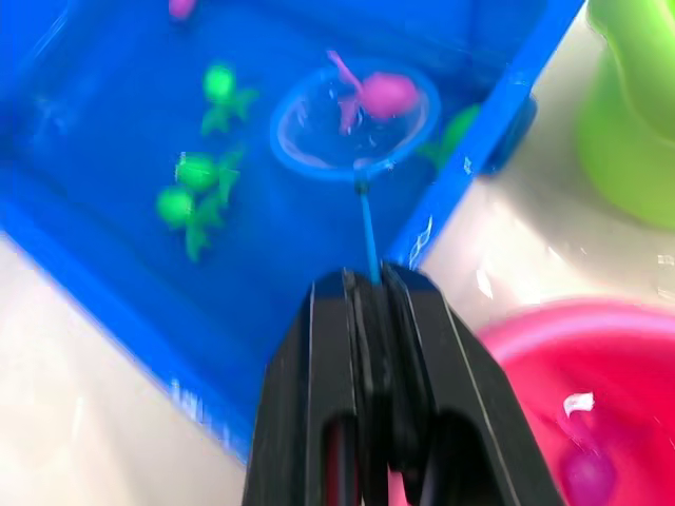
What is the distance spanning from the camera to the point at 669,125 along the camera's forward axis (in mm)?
138

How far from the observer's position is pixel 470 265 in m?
0.203

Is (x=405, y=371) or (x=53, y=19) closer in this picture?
(x=405, y=371)

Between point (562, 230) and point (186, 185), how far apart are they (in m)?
0.191

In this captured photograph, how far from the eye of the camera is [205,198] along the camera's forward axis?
0.693 ft

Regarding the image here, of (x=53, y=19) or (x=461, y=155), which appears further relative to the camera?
(x=53, y=19)

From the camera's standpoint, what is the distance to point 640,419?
153 millimetres

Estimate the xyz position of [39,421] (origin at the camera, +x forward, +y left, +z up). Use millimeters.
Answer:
(228, 167, -96)

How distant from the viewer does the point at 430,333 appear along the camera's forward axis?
0.210ft

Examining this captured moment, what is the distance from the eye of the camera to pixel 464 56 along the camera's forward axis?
0.636 feet

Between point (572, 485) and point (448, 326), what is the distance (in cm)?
13.7

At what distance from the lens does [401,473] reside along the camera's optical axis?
2.44 inches

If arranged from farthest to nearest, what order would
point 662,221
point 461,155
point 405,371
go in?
point 662,221, point 461,155, point 405,371

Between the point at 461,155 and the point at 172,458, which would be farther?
the point at 172,458

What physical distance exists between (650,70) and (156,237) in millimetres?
218

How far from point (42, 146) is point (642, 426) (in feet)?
1.143

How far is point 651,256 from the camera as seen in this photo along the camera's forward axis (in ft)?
0.612

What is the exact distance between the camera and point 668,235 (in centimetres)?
18.7

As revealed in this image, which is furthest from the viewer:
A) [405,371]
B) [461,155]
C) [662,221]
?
[662,221]

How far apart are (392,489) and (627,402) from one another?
0.445ft

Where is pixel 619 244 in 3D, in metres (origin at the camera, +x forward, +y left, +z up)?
(0.192, -0.133, 0.003)

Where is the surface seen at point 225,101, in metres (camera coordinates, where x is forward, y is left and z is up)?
(0.228, 0.062, 0.082)

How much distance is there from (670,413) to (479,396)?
136 mm
